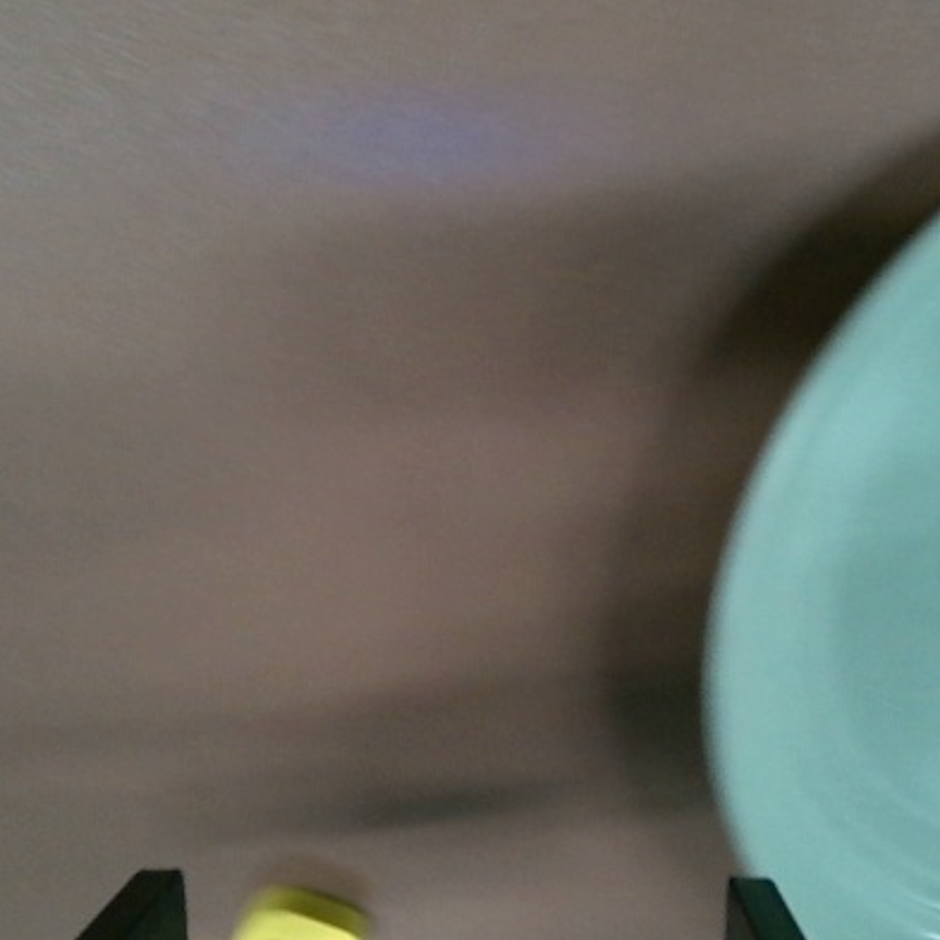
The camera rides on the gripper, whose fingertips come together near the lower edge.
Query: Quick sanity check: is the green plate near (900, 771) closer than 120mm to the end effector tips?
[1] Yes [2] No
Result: 1
